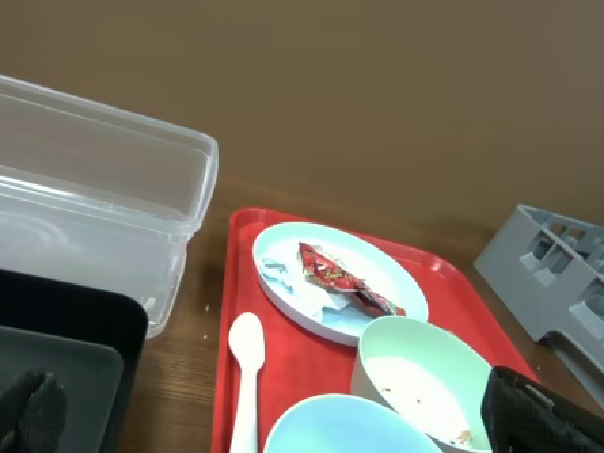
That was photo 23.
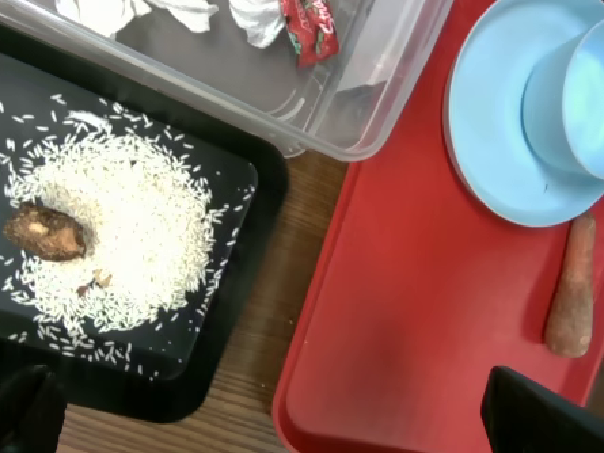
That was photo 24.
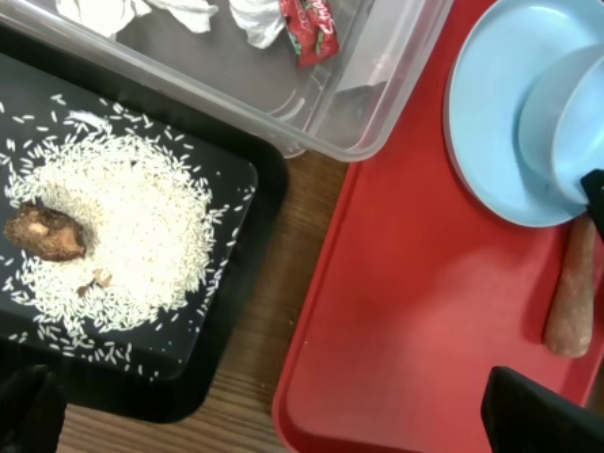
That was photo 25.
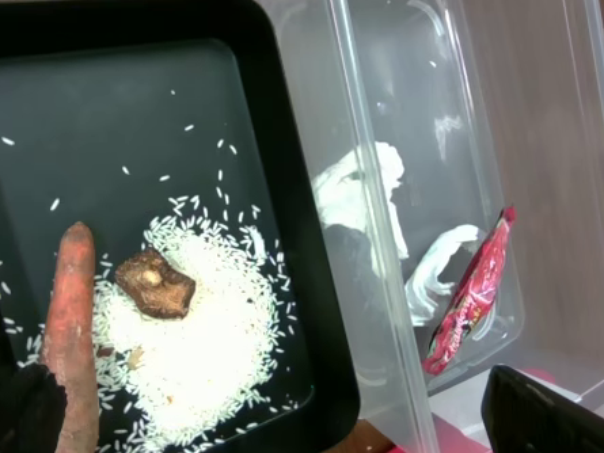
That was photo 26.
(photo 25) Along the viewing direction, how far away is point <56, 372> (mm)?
267 mm
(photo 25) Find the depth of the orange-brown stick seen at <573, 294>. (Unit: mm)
386 mm
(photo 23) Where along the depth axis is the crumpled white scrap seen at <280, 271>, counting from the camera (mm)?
434 mm
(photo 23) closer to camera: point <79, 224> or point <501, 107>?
Point <79, 224>
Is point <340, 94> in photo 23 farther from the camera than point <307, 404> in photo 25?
Yes
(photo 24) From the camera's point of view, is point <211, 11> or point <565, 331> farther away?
Point <565, 331>
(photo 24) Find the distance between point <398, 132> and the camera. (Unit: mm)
336 mm
